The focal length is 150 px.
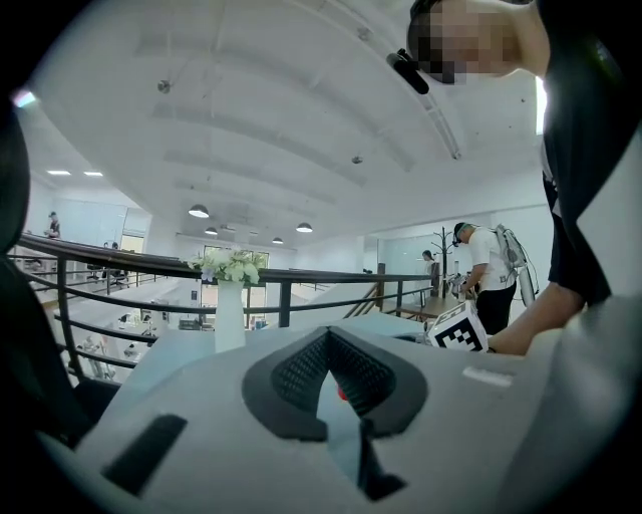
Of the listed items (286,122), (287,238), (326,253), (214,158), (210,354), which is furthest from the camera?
(287,238)

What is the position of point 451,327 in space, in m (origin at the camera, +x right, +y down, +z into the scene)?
(0.171, 0.099, 0.156)

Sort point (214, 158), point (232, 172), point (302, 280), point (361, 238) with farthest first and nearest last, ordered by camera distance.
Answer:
point (361, 238) → point (232, 172) → point (214, 158) → point (302, 280)

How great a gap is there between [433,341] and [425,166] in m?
4.093

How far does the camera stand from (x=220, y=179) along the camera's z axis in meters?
3.600

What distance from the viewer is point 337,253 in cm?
507.4

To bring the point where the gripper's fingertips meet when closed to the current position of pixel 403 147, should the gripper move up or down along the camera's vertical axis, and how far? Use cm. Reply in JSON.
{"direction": "up", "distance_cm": 223.5}

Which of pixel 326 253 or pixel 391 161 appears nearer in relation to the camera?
pixel 391 161

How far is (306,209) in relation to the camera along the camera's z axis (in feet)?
18.032

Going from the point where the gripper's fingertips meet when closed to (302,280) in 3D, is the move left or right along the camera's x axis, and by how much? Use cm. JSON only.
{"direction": "left", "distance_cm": 14.7}

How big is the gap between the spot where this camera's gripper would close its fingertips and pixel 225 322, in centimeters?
40.1

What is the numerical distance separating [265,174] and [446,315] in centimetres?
464.4

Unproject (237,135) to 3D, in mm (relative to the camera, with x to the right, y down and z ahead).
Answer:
(-1764, -2418, 2336)

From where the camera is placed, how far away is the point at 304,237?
6.053 m

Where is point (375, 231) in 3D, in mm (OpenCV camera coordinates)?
(1433, -646, 4093)

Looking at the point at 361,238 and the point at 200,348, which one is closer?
the point at 200,348

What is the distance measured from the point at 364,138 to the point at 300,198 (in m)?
2.859

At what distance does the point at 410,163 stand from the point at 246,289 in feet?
24.593

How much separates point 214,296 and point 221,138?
6.046m

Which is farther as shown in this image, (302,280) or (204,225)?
(204,225)

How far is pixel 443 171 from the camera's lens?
2.647 meters

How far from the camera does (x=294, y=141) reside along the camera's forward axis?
2.749 meters

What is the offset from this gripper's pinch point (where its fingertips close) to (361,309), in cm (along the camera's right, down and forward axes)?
(82.6, 119.2, 312.7)

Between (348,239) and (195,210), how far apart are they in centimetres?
436.6

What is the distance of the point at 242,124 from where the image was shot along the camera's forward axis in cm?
221.3

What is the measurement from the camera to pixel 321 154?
3.125 m

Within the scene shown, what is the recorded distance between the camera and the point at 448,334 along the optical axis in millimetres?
155
